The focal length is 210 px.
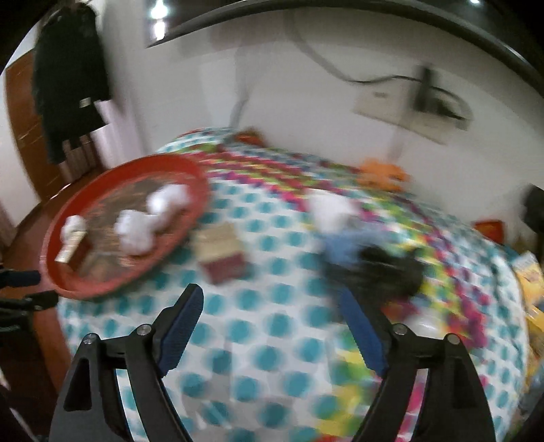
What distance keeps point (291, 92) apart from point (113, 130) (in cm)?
134.5

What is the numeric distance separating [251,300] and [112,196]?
35.8 cm

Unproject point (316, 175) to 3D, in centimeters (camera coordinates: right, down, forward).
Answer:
(8.0, -9.9, 35.9)

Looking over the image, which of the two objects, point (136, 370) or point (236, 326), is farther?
point (236, 326)

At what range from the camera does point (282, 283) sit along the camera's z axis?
0.696 feet

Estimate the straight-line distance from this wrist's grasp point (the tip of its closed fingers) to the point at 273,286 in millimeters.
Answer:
83

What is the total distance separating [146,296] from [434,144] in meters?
0.47

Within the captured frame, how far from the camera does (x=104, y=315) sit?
0.554ft

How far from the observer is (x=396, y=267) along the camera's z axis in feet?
0.55

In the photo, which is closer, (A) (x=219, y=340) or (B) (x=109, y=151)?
(A) (x=219, y=340)

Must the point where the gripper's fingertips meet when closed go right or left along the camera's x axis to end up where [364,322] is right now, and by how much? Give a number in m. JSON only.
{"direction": "right", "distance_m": 0.039}

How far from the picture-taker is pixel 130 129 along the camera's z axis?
83.4cm

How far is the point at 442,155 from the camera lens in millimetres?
250

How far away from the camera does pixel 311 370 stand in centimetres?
14.8

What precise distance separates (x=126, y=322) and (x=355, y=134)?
44.3cm

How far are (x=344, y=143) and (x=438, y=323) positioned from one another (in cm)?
33.7

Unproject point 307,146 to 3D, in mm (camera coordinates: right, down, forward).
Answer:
(75, -176, 406)

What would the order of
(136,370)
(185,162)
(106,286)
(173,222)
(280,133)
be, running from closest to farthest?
(136,370), (106,286), (173,222), (185,162), (280,133)

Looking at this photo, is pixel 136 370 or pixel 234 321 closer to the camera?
pixel 136 370

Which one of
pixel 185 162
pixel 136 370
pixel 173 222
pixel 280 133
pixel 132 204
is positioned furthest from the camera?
pixel 280 133

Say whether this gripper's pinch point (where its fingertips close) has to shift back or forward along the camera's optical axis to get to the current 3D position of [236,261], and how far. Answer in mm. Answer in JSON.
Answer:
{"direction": "forward", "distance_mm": 66}

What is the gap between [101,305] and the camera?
0.18 metres

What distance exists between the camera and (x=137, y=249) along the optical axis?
0.21m

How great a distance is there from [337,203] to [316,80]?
9.99 inches

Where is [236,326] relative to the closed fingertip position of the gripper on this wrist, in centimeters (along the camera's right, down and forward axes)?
(-3.3, 5.2, 5.0)

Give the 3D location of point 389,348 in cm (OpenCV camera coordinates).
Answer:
(4.4, 4.3, 5.9)

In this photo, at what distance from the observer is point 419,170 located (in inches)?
11.57
